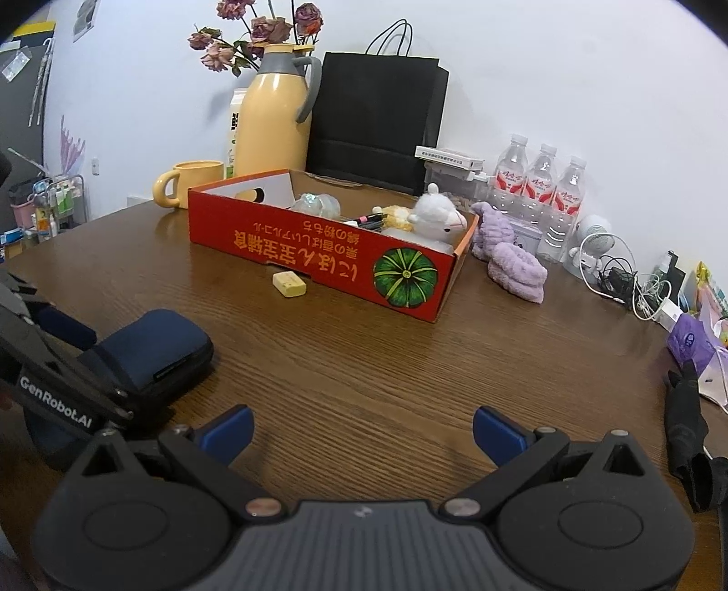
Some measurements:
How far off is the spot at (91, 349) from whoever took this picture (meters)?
0.172 meters
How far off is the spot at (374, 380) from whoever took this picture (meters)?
0.239 meters
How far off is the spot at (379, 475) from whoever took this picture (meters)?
0.175 meters
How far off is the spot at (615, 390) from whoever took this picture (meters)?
0.275 meters
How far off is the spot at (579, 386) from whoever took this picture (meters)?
0.272 meters
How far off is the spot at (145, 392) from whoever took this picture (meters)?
0.161 meters
